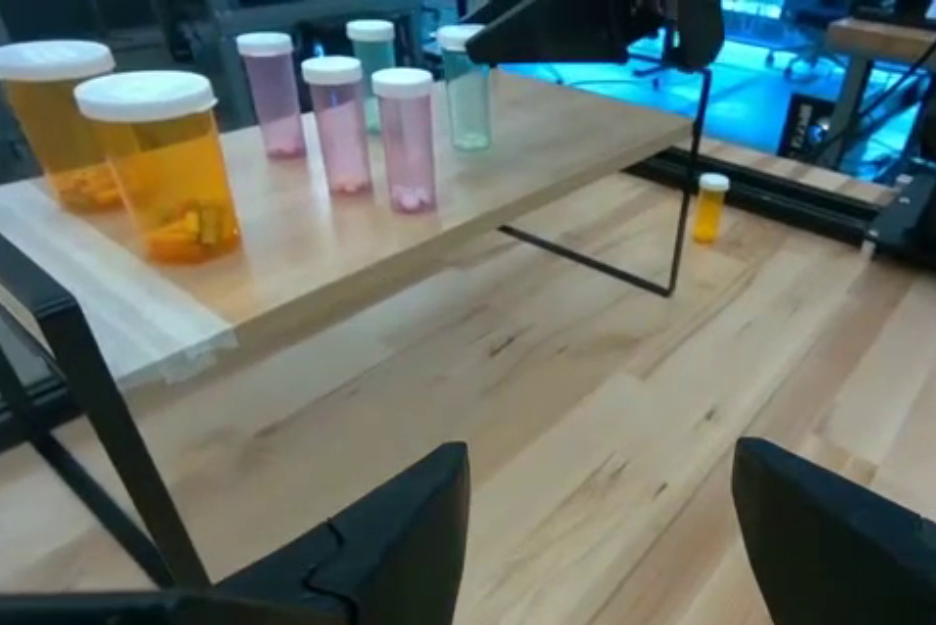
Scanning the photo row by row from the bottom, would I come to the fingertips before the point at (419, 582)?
No.
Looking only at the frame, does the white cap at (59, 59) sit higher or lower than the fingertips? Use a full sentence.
In the frame, the white cap at (59, 59) appears higher than the fingertips.
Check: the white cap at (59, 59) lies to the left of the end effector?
Yes
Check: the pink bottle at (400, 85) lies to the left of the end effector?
Yes
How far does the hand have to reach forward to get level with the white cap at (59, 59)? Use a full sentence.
Moving straight along its axis, the tool tip reaches the level of the white cap at (59, 59) after 18.9 cm.
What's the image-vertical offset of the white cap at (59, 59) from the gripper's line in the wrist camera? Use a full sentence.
In the end effector frame, the vertical misalignment between the approach axis and the white cap at (59, 59) is 8.3 cm up.
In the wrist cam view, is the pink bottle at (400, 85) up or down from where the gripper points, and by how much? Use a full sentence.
In the eye-in-hand camera, the up/down gap between the gripper's aim and the pink bottle at (400, 85) is 7.3 cm up.
